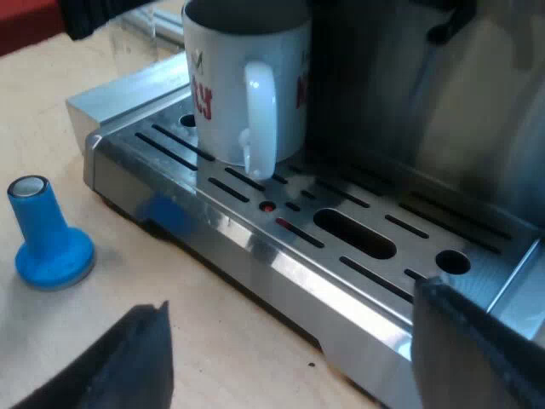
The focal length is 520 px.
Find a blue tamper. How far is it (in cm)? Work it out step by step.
Location: (49, 243)
Endpoints: (47, 179), (57, 287)
Size in the image = √((57 − 47)² + (287 − 179)²) = 108 px
Actual size ≈ 7.2 cm
Distance = focal length × actual size / size in the image = 520 × 7.2 / 108 = 34.7 cm
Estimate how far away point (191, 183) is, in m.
0.346
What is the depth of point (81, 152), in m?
0.461
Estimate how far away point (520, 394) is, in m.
0.072
